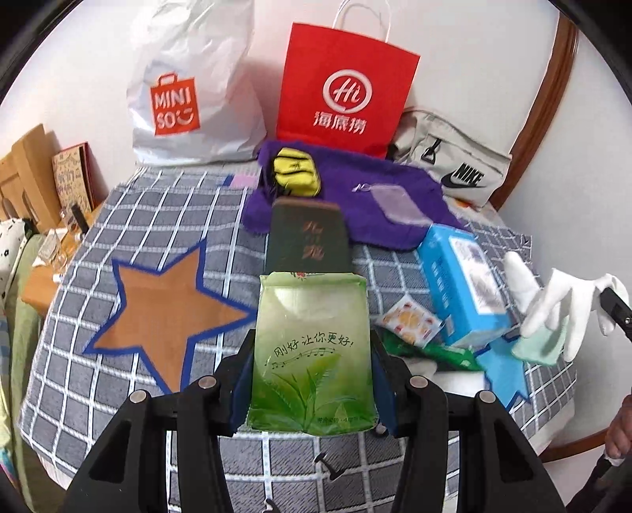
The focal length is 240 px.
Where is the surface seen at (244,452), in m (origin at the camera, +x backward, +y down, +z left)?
(-0.153, 0.146, 0.055)

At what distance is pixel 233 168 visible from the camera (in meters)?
0.378

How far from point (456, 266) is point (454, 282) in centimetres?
2.3

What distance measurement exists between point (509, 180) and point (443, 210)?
478mm

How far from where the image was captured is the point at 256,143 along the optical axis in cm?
38.7

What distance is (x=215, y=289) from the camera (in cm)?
23.6

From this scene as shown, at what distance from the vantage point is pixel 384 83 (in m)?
0.315

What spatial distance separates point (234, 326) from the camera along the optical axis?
0.724 feet

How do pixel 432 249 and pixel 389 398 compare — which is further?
pixel 432 249

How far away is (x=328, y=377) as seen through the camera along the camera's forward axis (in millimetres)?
91

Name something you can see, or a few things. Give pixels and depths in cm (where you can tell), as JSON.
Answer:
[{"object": "pale green cloth", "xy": [541, 343]}, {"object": "green tea pouch", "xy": [312, 355], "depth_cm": 9.3}, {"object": "yellow pouch", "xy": [296, 174], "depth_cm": 33.7}, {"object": "purple towel", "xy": [372, 205], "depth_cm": 36.5}, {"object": "blue tissue pack", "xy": [458, 284], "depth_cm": 24.1}, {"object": "dark green tin", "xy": [308, 237], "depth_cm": 22.4}]

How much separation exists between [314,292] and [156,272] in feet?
0.717

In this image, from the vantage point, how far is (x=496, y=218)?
20.30 inches

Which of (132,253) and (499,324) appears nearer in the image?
(499,324)

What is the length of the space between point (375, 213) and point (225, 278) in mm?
233

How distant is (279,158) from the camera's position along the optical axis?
0.358 m

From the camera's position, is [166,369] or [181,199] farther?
[181,199]

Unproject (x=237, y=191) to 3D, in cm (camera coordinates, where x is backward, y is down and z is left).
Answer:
(-34.0, -12.5, 11.3)
